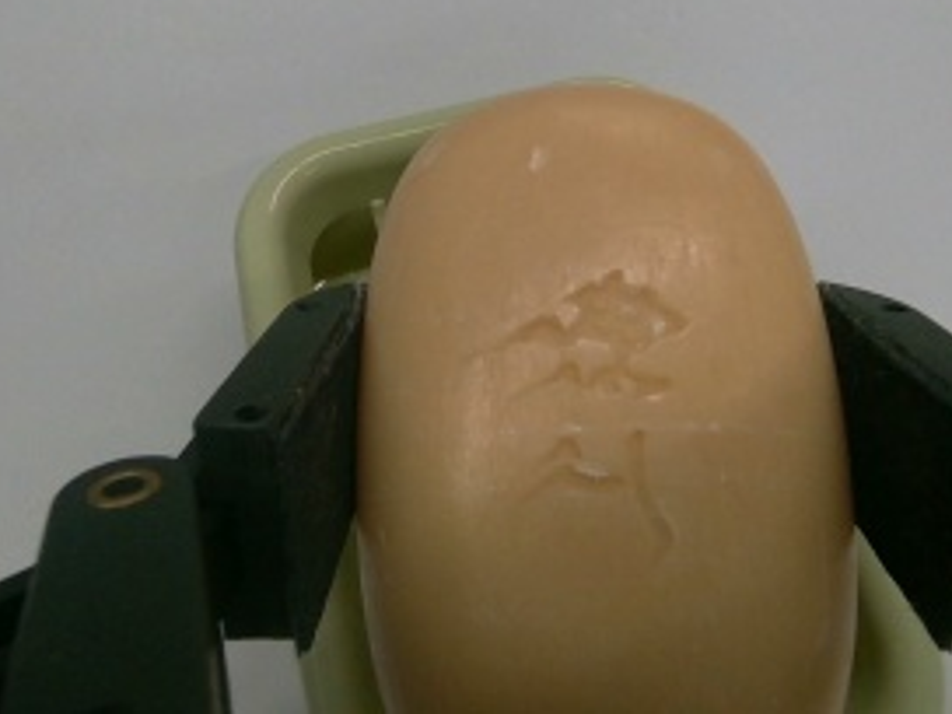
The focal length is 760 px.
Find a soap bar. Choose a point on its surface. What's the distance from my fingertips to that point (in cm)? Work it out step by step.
Where the fingertips would meet: pixel (576, 344), depth ≈ 11.4 cm
Soap bar: pixel (607, 533), depth ≈ 7.2 cm
Forward = object depth − fingertip depth = 7.2 − 11.4 = -4.2 cm
Right of the fingertips ≈ 0.0 cm
Down from the fingertips ≈ 1.5 cm
Straight-line distance = √(forward² + right² + down²) = √((-4.2)² + 0.0² + 1.5²) = 4.5 cm
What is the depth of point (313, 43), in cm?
18.5
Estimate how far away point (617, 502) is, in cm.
7.3
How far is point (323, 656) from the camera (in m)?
0.09
